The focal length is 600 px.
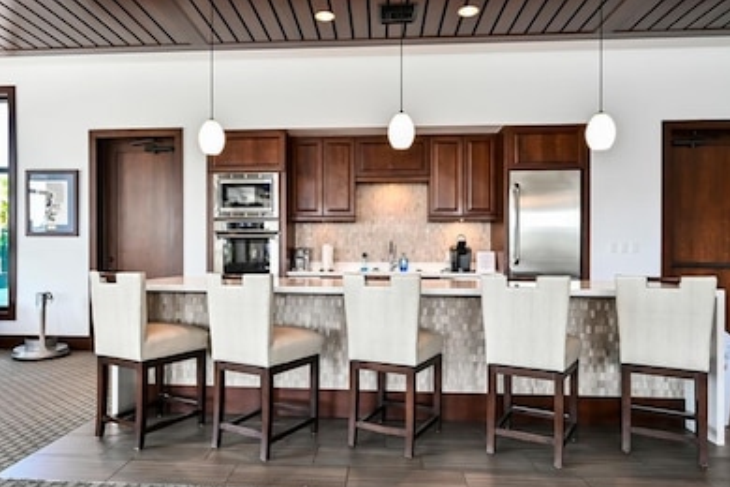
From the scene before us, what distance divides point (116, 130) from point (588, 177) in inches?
198

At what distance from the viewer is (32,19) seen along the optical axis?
4682 millimetres

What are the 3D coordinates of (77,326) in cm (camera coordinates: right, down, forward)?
(-328, 95, 644)

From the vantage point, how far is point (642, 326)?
3425 millimetres

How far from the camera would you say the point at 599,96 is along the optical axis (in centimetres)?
655

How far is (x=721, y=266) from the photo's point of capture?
669 cm

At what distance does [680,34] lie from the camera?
5602mm

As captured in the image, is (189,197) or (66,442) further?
(189,197)

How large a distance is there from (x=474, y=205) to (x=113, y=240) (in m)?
4.07

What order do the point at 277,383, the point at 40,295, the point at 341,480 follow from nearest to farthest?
the point at 341,480 → the point at 277,383 → the point at 40,295

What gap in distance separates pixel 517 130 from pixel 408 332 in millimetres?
3617

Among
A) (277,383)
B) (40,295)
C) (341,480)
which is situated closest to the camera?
(341,480)

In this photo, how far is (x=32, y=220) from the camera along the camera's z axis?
21.2 ft

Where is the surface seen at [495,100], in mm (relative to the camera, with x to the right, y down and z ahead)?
(1308, -1467, 6521)

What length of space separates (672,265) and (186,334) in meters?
5.29

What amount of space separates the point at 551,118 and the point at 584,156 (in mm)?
544

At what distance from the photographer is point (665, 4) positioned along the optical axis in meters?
4.87

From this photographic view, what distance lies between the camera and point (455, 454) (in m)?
3.32

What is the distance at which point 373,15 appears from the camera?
15.9 ft

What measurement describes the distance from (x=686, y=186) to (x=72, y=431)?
20.7 feet

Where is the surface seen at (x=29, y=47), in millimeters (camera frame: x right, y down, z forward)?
(-3162, -1836, 5387)

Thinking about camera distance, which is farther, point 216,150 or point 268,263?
point 268,263

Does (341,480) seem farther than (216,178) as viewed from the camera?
No
